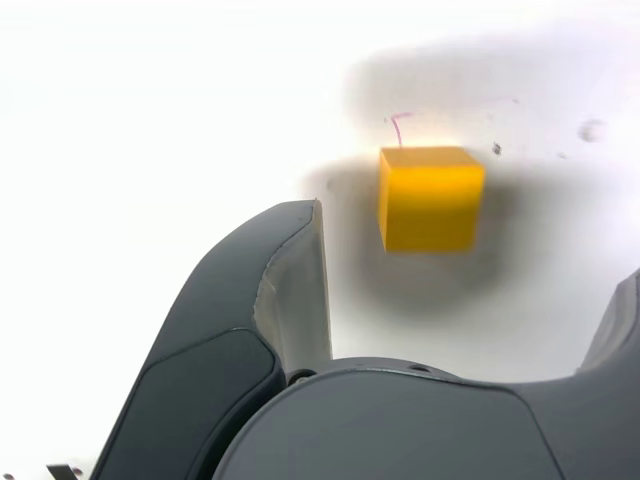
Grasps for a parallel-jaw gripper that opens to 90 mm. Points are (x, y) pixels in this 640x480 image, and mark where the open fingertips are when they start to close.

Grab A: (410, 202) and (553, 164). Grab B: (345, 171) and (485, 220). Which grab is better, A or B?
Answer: B

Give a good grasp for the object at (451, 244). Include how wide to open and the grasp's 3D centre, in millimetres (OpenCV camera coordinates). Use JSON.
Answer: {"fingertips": [[338, 185], [504, 191]], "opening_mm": 82, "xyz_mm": [52, -26, 194]}

